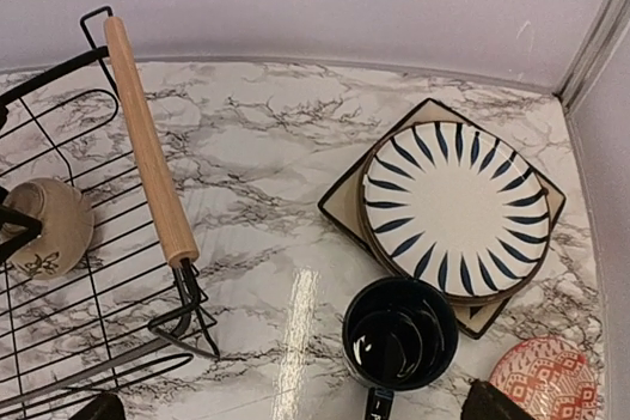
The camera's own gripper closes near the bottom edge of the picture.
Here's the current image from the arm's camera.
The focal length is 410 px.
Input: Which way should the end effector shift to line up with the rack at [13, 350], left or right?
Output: left
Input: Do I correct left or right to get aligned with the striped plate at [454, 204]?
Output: right
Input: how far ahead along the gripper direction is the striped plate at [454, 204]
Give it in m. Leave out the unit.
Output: 0.296
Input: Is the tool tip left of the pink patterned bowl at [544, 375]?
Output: Yep
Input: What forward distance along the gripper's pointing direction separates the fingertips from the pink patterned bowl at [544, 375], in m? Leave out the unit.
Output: 0.155
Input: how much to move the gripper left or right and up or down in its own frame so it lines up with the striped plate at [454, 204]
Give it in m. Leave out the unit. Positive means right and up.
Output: (0.171, -0.080)
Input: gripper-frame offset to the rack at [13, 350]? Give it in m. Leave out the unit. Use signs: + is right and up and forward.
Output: (-0.312, -0.223, 0.213)
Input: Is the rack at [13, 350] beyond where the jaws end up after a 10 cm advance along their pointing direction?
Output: Yep
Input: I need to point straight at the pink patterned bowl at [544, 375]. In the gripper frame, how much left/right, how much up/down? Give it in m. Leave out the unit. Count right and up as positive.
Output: (0.245, -0.193)
